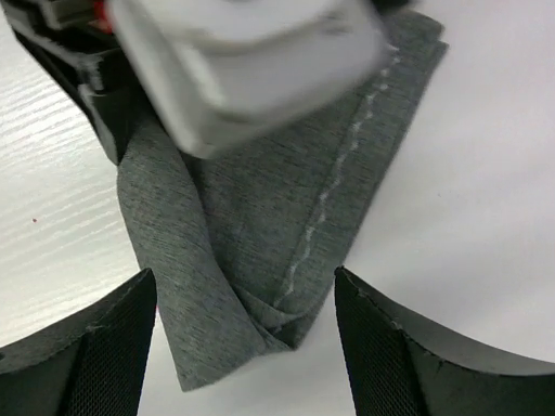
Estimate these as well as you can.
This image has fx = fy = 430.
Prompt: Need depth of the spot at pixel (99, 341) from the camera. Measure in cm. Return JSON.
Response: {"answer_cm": 8.9}

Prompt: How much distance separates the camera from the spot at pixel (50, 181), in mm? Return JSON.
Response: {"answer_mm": 230}

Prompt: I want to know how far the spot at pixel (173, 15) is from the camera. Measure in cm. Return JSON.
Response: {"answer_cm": 7.2}

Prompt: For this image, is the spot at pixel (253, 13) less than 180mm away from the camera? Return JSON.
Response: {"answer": true}

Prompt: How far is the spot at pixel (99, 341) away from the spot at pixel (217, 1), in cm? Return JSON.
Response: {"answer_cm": 7.3}

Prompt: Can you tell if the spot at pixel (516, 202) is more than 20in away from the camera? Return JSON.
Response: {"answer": false}

